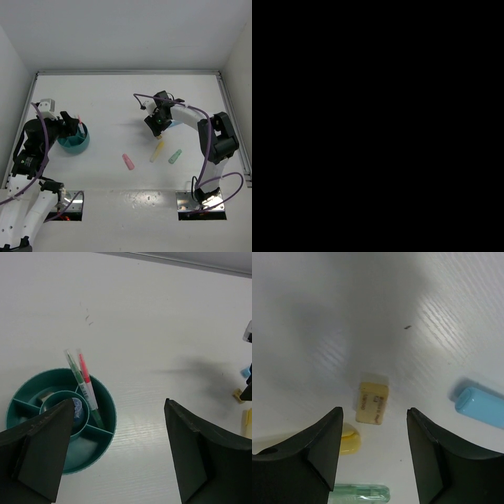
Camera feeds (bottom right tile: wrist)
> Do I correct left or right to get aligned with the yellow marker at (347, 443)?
left
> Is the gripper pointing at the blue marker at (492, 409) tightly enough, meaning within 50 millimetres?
no
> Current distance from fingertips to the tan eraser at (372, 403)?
about 13 millimetres
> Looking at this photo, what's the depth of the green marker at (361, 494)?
about 232 millimetres
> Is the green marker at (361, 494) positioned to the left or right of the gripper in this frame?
left
